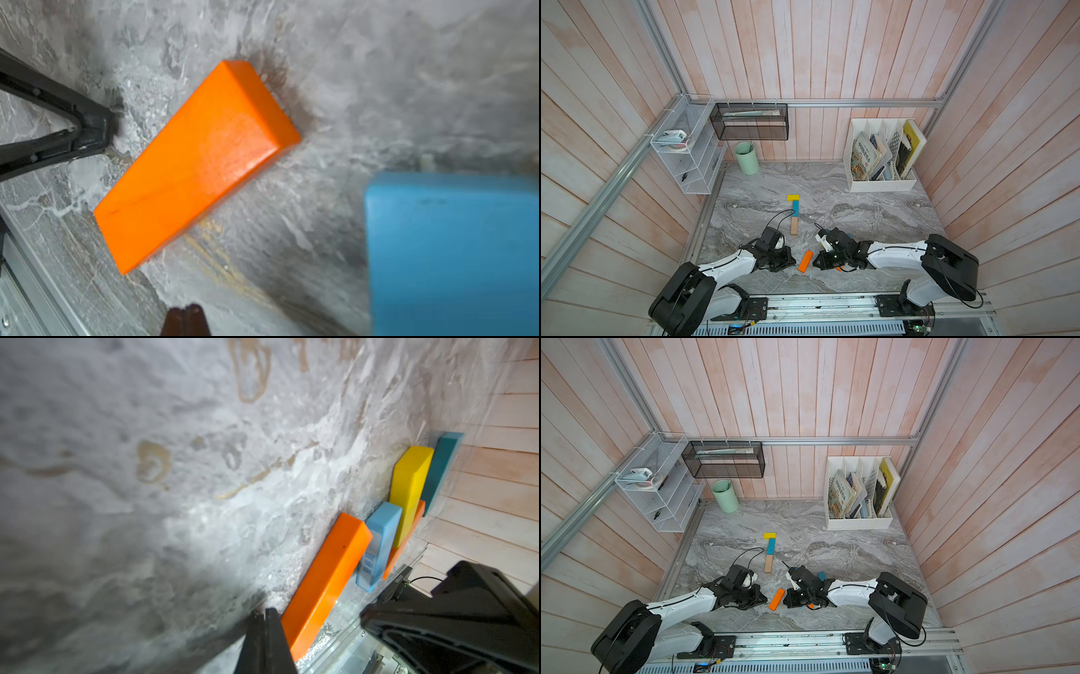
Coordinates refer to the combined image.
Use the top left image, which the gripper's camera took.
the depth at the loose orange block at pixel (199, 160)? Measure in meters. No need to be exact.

About 0.10 meters.

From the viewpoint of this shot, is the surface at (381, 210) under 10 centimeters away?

Yes.

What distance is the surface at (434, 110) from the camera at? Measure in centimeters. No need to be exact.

About 9 centimeters.

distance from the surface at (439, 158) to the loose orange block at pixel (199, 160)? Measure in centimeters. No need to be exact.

About 6 centimeters.

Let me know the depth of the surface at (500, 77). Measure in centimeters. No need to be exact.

About 8 centimeters.

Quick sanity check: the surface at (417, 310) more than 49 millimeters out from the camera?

Yes.

